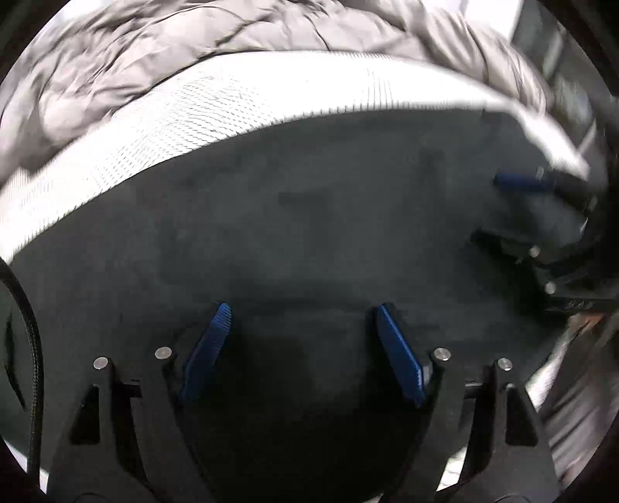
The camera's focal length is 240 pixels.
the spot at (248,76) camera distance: 32.9 centimeters
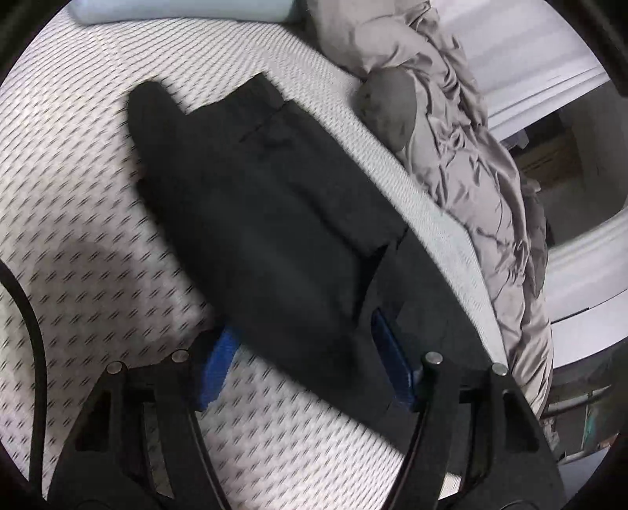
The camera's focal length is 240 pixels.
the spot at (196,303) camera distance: 11.2 centimeters
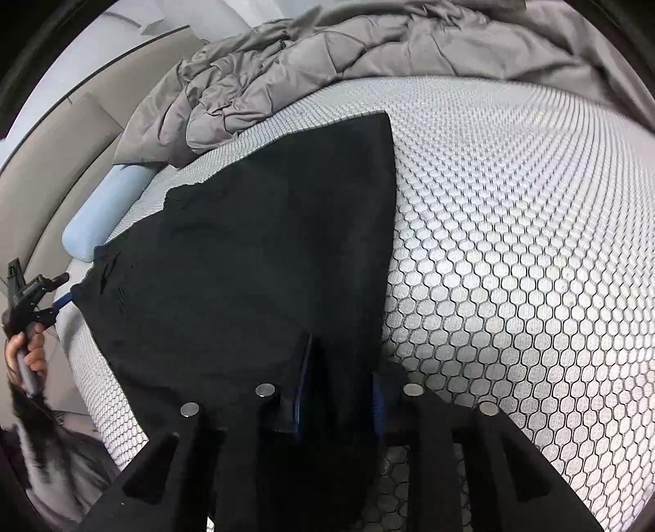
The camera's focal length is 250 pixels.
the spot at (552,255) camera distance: 8.0 centimeters
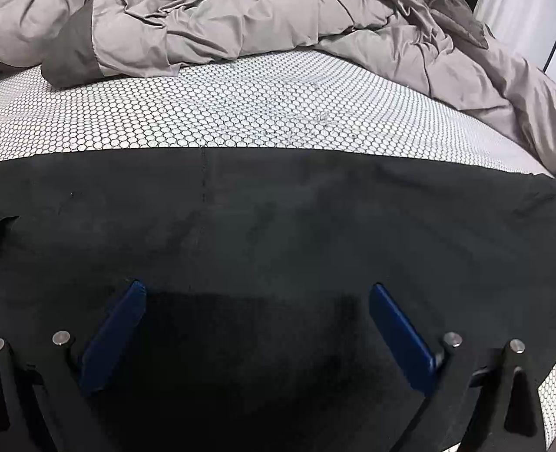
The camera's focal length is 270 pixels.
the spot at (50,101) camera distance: 23.2 centimeters
